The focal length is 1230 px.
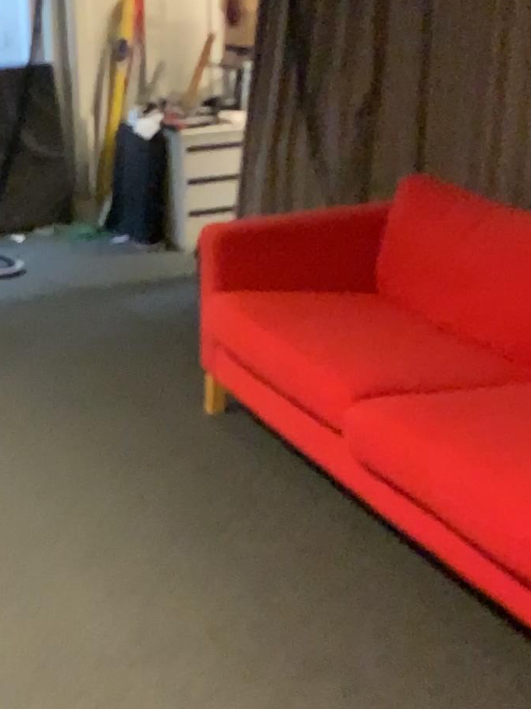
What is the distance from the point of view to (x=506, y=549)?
252cm

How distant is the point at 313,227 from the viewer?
4.03 meters

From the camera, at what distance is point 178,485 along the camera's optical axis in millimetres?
3537

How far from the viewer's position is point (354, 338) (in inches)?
137

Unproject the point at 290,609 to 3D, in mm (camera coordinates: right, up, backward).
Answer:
(55, -593, -2889)

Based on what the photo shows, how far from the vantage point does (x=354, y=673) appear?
2637 mm

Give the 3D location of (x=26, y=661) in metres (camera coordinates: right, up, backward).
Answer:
(-0.52, -0.67, -2.66)

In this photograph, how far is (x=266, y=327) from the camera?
3.62 m

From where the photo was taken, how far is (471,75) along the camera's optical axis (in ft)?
14.1

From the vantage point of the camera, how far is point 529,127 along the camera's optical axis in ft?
13.3

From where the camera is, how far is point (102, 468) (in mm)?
3642

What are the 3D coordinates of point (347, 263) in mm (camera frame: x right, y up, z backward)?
(269, 299, -4043)

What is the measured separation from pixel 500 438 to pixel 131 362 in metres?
2.05
